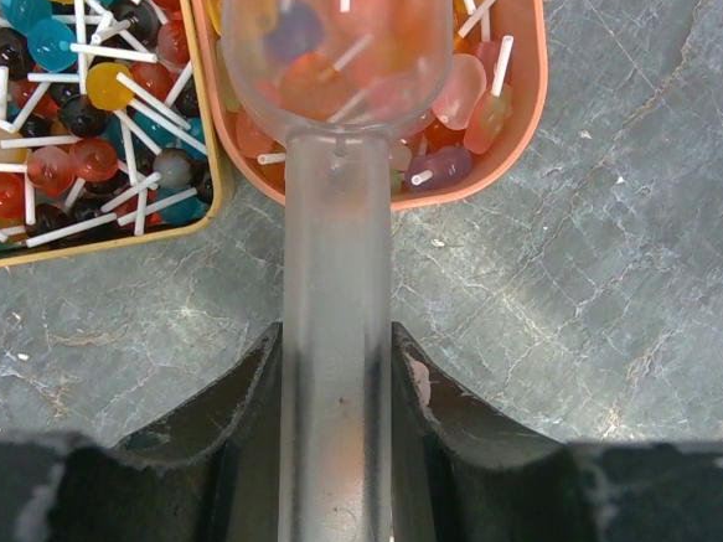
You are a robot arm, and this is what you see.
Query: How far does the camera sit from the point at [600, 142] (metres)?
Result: around 0.218 m
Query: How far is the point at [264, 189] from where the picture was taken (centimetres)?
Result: around 15.8 cm
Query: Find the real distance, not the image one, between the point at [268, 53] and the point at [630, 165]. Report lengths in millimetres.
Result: around 162 mm
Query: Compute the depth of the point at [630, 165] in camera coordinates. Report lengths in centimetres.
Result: around 22.1 cm
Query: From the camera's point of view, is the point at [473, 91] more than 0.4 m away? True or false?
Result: false
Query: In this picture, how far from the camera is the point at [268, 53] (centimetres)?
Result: around 12.7 cm
